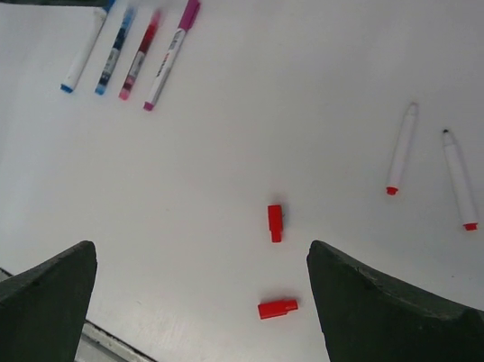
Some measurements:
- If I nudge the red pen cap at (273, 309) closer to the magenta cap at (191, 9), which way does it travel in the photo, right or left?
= left
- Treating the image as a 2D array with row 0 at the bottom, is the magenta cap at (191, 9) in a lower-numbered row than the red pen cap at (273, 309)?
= no
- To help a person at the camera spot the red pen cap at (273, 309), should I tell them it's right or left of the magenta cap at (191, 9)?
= right
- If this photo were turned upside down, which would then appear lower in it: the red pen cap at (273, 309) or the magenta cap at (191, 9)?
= the magenta cap
